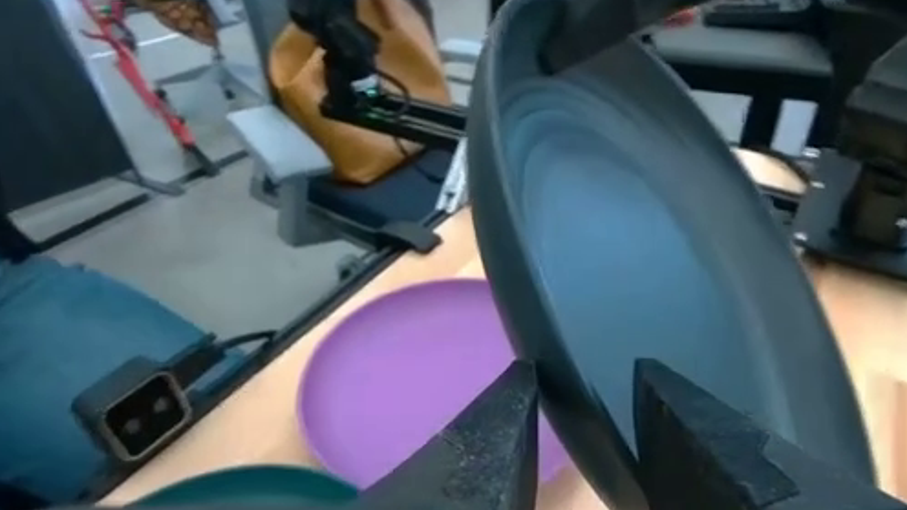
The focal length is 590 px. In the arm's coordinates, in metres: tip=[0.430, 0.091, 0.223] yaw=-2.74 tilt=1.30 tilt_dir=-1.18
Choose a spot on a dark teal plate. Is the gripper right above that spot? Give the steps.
Dark teal plate: at (256, 485)
Going straight down, the gripper lands at: (593, 380)
Error right in the picture ≈ -0.157 m
Error up in the picture ≈ 0.118 m (measured parallel to the ground, though from here the point appears below the landing spot)
Picture right, in the arm's axes = (cos(yaw), sin(yaw)) = (cos(-2.74), sin(-2.74)) = (-0.920, -0.391)
Picture up, in the arm's axes = (-sin(yaw), cos(yaw)) = (0.391, -0.920)
Move = error right × picture right + error up × picture up = -0.157 × (-0.920, -0.391) + 0.118 × (0.391, -0.920) = (0.191, -0.047) m
Goal = tip + move = (0.430, 0.091) + (0.191, -0.047) = (0.621, 0.044) m
Length of the move = √(0.191² + (-0.047)²) = 0.197 m
Lined up (within 0.02 m)? 0.197 ≥ 0.02, so no
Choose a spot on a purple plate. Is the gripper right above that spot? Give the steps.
Purple plate: at (416, 351)
Going straight down, the gripper lands at: (593, 380)
Error right in the picture ≈ -0.091 m
Error up in the picture ≈ 0.239 m
Picture right, in the arm's axes = (cos(yaw), sin(yaw)) = (cos(-2.74), sin(-2.74)) = (-0.920, -0.391)
Picture up, in the arm's axes = (-sin(yaw), cos(yaw)) = (0.391, -0.920)
Move = error right × picture right + error up × picture up = -0.091 × (-0.920, -0.391) + 0.239 × (0.391, -0.920) = (0.177, -0.184) m
Goal = tip + move = (0.430, 0.091) + (0.177, -0.184) = (0.607, -0.093) m
Length of the move = √(0.177² + (-0.184)²) = 0.255 m
Lined up (within 0.02 m)? 0.255 ≥ 0.02, so no
